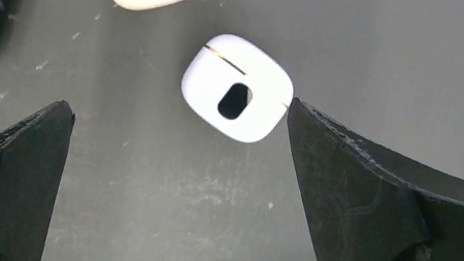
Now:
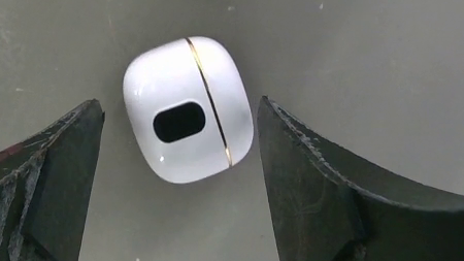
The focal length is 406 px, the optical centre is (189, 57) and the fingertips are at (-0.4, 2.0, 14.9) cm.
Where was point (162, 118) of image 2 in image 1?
[223, 105]
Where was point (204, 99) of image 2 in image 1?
[241, 77]
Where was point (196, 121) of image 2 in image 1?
[245, 93]
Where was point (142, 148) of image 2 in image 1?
[221, 129]
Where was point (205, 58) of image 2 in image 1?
[225, 50]
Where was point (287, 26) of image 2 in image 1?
out of view
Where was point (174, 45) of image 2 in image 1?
[201, 55]
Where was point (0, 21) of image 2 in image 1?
[87, 110]
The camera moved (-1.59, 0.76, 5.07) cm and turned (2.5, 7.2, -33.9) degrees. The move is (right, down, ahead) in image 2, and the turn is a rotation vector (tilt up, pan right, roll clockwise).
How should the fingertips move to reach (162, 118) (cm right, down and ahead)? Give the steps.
Match in image 1: (223, 105)
Lens distortion: small
With the camera's turn undone = (223, 105) rotated by (-2.5, -7.2, 33.9) degrees = (137, 118)
Shift in x = 137 − 162 = -25 px
Pixels from centre = 137 − 189 = -52 px
Depth = (focal length × move right − pixels from centre × move ahead) / shift = (406 × (-1.59) − (-52) × 5.07) / (-25) = (-645.54 − (-263.64)) / (-25) = -381.9 / (-25) = 15.3 cm
Right of the camera = (x − centre x) × depth / focal length = (162 − 189) × 15.3 / 406 = -1.0 cm
Down from the camera = (y − centre y) × depth / focal length = (118 − 57) × 15.3 / 406 = 2.3 cm
From the fingertips = (right, down, depth) − fingertips = (-1.0, 2.3, 15.3) − (-0.4, 2.0, 14.9) = (-0.6, 0.3, 0.4) cm
Between the fingers? yes
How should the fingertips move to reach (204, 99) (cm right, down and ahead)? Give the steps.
Match in image 1: (241, 77)
Lens distortion: small
With the camera's turn undone = (241, 77) rotated by (-2.5, -7.2, 33.9) degrees = (168, 105)
Shift in x = 168 − 204 = -36 px
Pixels from centre = 168 − 189 = -21 px
Depth = (focal length × move right − pixels from centre × move ahead) / shift = (406 × (-1.59) − (-21) × 5.07) / (-36) = (-645.54 − (-106.47)) / (-36) = -539.07 / (-36) = 15.0 cm
Right of the camera = (x − centre x) × depth / focal length = (204 − 189) × 15.0 / 406 = 0.6 cm
Down from the camera = (y − centre y) × depth / focal length = (99 − 57) × 15.0 / 406 = 1.6 cm
From the fingertips = (right, down, depth) − fingertips = (0.6, 1.6, 15.0) − (-0.4, 2.0, 14.9) = (1.0, -0.4, 0.1) cm
Between the fingers? yes
